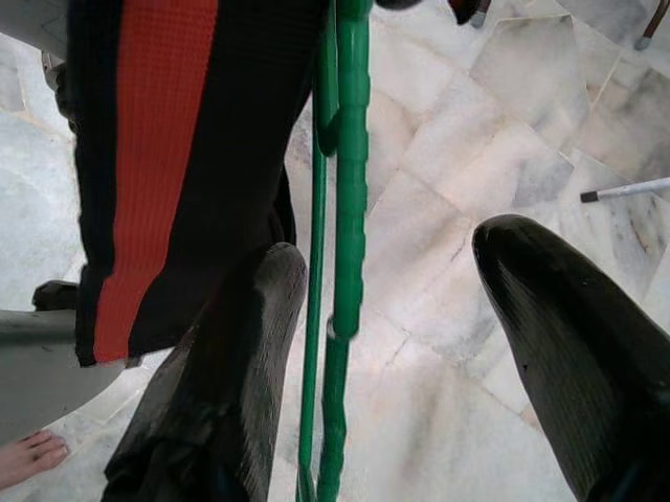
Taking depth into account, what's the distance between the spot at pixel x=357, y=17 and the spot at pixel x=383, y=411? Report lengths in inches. 32.8 in
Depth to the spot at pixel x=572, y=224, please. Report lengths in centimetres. 97.1 cm
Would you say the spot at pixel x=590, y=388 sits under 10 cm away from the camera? yes
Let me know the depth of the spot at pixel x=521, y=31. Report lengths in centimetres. 99.1 cm
